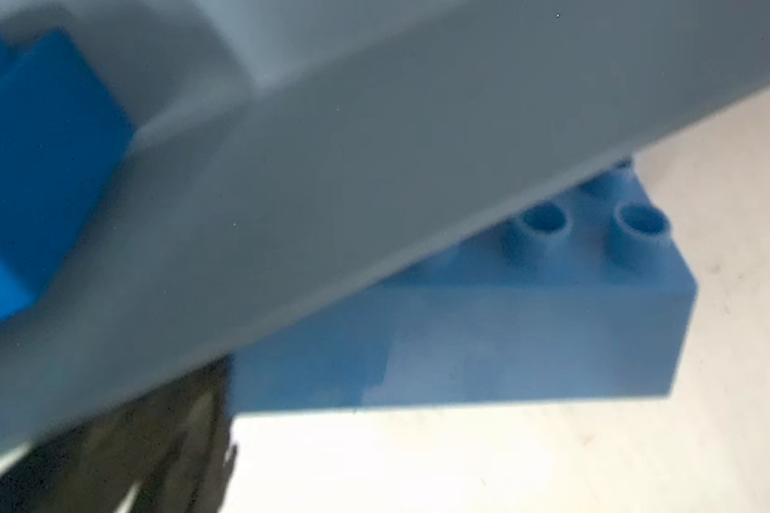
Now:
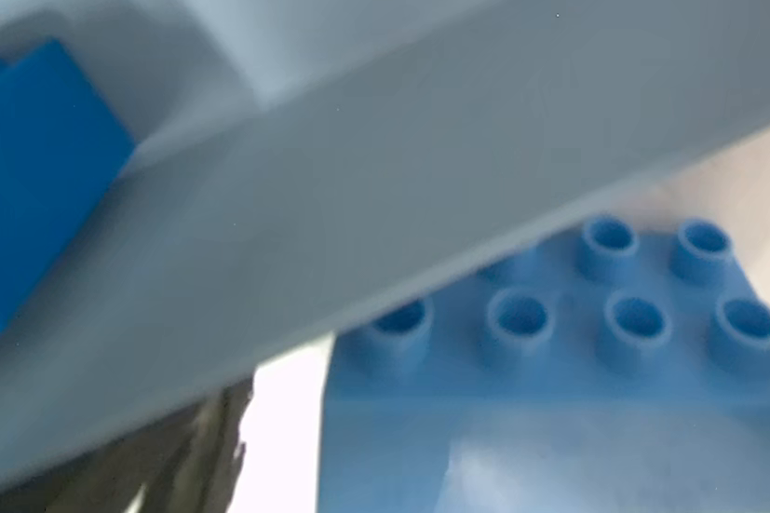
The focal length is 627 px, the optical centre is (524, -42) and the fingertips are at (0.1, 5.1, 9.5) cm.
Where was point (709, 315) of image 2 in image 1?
[609, 218]
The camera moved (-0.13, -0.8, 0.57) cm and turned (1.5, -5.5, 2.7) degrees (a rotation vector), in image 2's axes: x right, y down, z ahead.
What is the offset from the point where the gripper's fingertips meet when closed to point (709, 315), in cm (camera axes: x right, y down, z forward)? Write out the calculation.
Same point in image 1: (609, 218)
Lens distortion: small
Without the rotation = (609, 218) rotated by (-1.5, 5.5, -2.7) degrees = (686, 237)
Disparity in y = 237 − 315 = -78 px
Pixels from centre = 237 − (-42) = 279 px
Depth = (focal length × move down − pixels from centre × move ahead) / disparity = (627 × (-0.8) − 279 × 0.57) / (-78) = (-501.6 − 159.03) / (-78) = -660.63 / (-78) = 8.5 cm
Right of the camera ≈ 2.5 cm
Down from the camera ≈ 4.5 cm
Offset = (right, down, depth) − fingertips = (2.5, 4.5, 8.5) − (0.1, 5.1, 9.5) = (2.4, -0.6, -1.0) cm
Between the fingers? maybe
